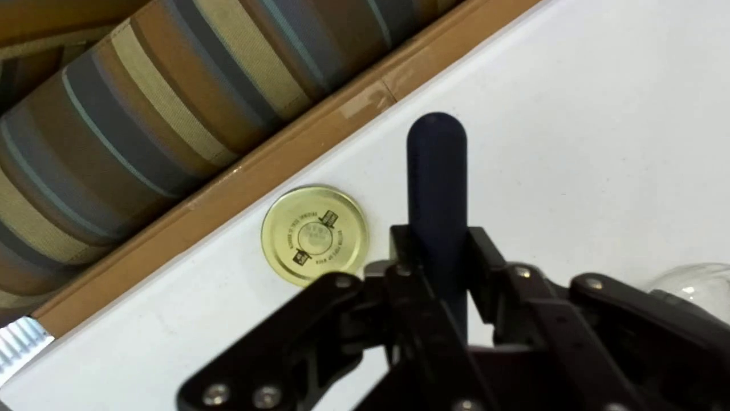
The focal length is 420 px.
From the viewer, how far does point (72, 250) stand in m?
0.33

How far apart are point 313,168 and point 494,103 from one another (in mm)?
118

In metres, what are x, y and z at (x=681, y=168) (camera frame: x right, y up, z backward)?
(0.202, 0.025, -0.267)

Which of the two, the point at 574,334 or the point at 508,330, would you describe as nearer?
the point at 574,334

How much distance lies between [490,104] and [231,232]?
182mm

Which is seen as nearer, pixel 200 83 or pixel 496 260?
pixel 496 260

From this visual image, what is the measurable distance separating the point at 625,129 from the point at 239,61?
257 millimetres

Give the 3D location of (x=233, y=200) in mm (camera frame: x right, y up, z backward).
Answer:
(-94, 5, -298)

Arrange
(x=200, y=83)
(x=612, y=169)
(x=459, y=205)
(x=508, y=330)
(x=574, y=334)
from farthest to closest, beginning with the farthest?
(x=200, y=83) > (x=612, y=169) > (x=459, y=205) > (x=508, y=330) > (x=574, y=334)

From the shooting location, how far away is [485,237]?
15.0 centimetres

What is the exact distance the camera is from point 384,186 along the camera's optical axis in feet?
0.87

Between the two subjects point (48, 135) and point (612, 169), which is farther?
point (48, 135)

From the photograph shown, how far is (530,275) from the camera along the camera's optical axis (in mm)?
125

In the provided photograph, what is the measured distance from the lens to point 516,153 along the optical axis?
26.2 centimetres

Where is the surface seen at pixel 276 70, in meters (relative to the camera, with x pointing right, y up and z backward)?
(-0.063, 0.097, -0.297)

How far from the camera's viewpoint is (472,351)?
0.10m

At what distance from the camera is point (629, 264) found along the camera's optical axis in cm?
28.3

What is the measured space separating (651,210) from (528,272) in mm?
202

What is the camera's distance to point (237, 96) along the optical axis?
0.986 feet

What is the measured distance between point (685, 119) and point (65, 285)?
449mm

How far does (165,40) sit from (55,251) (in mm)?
187

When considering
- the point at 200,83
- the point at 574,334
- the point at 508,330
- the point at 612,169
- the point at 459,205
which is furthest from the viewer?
the point at 200,83

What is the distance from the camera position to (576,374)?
77 millimetres
